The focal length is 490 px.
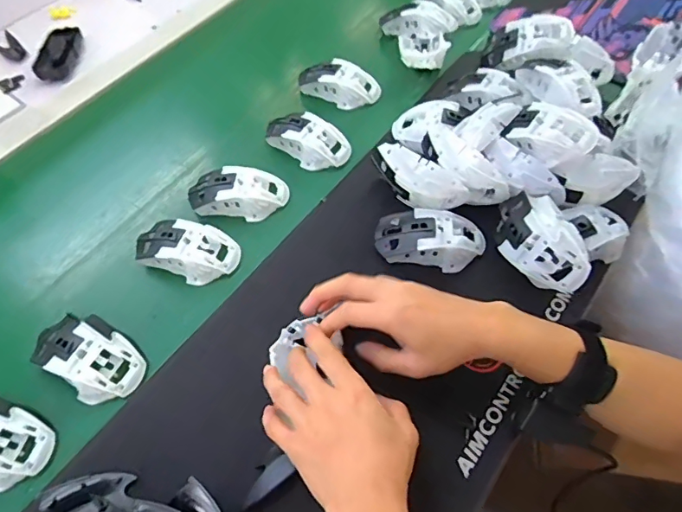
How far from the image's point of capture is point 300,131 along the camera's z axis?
0.600 meters

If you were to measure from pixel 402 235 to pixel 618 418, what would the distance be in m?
0.254

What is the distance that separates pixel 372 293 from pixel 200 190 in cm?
28.0

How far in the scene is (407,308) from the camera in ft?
1.279

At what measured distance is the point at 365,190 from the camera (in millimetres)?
580

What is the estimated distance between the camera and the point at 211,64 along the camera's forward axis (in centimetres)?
163.0

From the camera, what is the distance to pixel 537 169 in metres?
0.508

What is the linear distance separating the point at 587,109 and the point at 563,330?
0.300 metres

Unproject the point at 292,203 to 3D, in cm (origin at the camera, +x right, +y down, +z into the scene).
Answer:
(-5.8, -6.2, 57.3)

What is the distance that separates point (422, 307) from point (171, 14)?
714 millimetres

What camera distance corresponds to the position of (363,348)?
1.422 feet

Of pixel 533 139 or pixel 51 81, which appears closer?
pixel 533 139

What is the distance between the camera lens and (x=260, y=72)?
5.636 ft

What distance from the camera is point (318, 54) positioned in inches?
68.73

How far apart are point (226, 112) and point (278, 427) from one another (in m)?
1.483

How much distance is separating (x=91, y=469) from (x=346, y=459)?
0.234 m

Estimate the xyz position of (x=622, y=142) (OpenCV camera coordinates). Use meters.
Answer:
(0.293, -0.118, 0.506)

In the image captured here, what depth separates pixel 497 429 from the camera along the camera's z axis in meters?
0.431

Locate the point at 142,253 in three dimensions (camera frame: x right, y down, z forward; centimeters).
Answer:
(-21.7, -0.2, 53.1)

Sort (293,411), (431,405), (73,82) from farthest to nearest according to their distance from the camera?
1. (73,82)
2. (431,405)
3. (293,411)

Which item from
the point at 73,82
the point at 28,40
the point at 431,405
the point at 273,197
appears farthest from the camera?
the point at 28,40

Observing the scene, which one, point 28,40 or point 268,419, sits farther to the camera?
point 28,40
